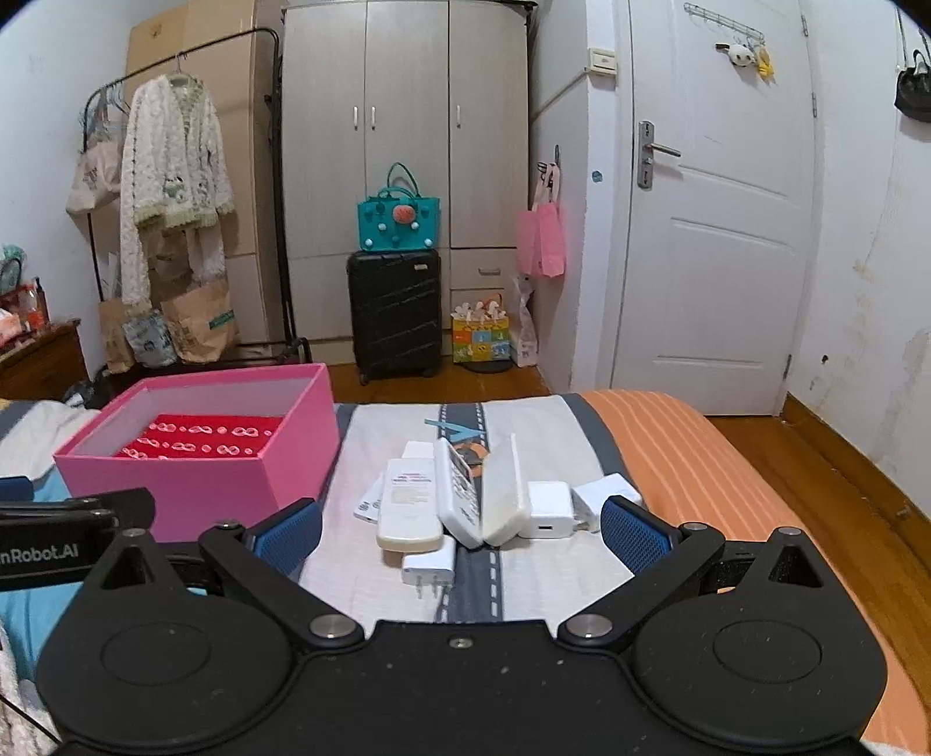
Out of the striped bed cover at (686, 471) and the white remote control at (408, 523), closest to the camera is the white remote control.
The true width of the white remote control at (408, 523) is 4.9 cm.
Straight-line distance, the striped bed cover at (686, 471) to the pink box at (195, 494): 49.3 cm.
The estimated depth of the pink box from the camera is 30.4 cm.
